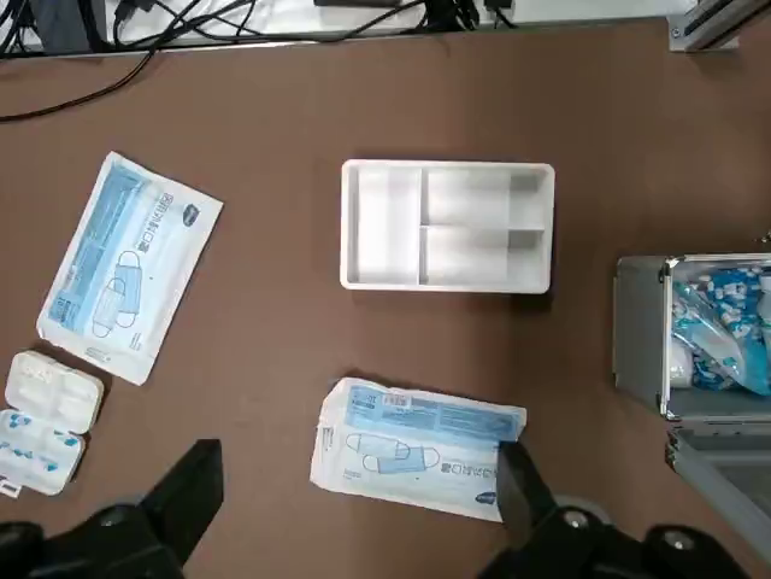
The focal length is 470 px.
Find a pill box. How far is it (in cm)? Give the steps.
Pixel: (54, 398)
Endpoints: (24, 487), (61, 364)
Apparent span = sqrt((61 - 24)^2 + (487 - 364)^2) = 128 px
Physical span ≈ 16.4 cm
Distance = focal length * physical span / apparent span = 470 * 16.4 / 128 = 60.2 cm
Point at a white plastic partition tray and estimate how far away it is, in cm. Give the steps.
Pixel: (431, 226)
Endpoints: (341, 223), (552, 229)
Apparent span = sqrt((552 - 341)^2 + (229 - 223)^2) = 211 px
Physical span ≈ 23.9 cm
Distance = focal length * physical span / apparent span = 470 * 23.9 / 211 = 53.2 cm
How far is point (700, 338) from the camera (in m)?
0.518
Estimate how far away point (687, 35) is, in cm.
52.1
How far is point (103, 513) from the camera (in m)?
0.096
